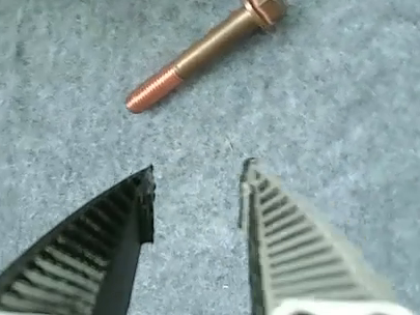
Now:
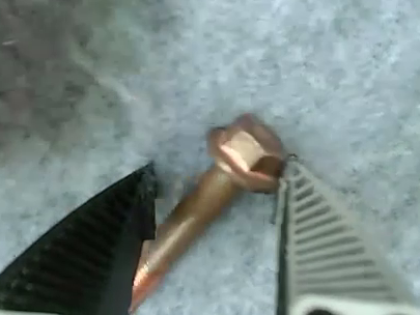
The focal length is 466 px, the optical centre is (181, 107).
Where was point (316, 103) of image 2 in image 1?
[318, 3]
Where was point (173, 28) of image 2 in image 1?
out of view
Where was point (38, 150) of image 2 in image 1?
out of view
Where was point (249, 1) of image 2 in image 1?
out of view
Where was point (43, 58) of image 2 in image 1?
out of view
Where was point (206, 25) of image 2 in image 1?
out of view
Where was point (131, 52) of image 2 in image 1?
out of view
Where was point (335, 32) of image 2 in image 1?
out of view
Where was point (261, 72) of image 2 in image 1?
out of view
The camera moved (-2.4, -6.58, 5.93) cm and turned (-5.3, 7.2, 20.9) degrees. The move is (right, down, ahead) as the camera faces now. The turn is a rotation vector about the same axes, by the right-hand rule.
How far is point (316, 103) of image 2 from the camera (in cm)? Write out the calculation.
Same point in image 1: (318, 3)
Lens distortion: small
Without the rotation = (318, 3) rotated by (5.3, -7.2, -20.9) degrees = (207, -72)
Shift in y = -72 − 103 = -175 px
Pixels from centre = -72 − 107 = -179 px
Depth = (focal length × move down − pixels from centre × move ahead) ÷ shift = (466 × (-6.58) − (-179) × 5.93) ÷ (-175) = (-3066.28 − (-1061.47)) ÷ (-175) = -2004.81 ÷ (-175) = 11.5 cm
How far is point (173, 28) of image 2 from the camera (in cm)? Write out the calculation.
Same point in image 1: out of view, so can't triangulate
Depth ≈ 10.5 cm
